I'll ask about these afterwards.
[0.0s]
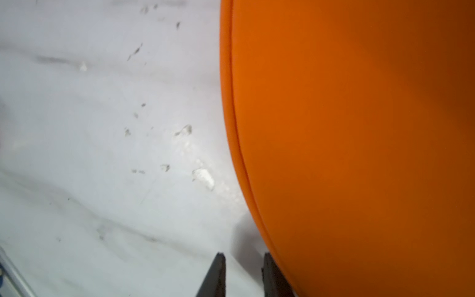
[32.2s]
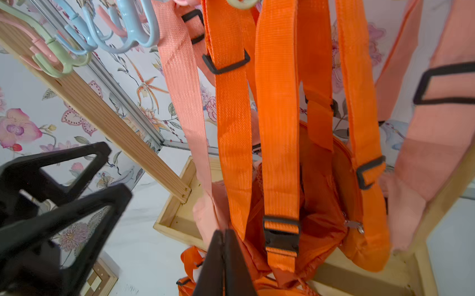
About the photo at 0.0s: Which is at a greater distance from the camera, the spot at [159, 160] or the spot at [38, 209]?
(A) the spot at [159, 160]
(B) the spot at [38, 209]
B
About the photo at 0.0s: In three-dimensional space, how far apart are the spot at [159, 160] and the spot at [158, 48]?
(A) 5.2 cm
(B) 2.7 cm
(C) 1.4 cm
A
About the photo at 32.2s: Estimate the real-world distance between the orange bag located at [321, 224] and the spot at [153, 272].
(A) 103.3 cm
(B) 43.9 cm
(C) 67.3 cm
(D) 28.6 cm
B
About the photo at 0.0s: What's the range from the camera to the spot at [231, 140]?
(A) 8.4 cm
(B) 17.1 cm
A
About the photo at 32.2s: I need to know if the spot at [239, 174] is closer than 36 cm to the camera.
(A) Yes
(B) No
A
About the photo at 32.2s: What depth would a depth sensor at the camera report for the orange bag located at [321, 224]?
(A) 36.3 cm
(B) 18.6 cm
A
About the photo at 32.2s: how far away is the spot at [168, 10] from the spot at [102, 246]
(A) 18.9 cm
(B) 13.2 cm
A
